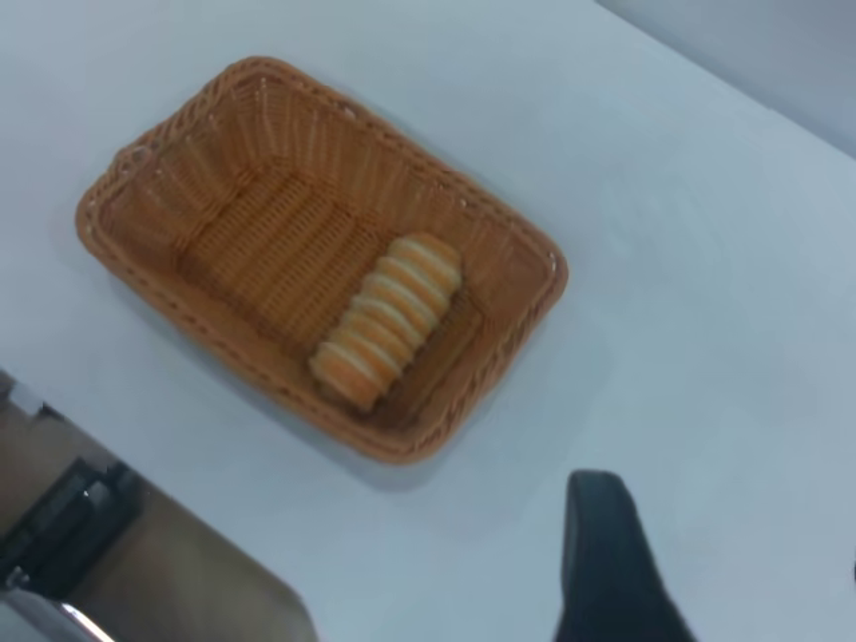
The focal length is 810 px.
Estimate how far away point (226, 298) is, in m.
0.619
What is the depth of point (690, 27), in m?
0.738
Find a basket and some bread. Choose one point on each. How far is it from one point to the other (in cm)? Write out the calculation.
Basket: at (135, 248), depth ≈ 57.8 cm
Bread: at (385, 321), depth ≈ 56.5 cm
Offset in the image plane ≈ 18.4 cm
Depth offset = 57.8 − 56.5 = 1.3 cm
Straight-line distance = √(offset in the image plane² + depth offset²) = √(18.4² + 1.3²) = 18.4 cm
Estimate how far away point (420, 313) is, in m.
0.576
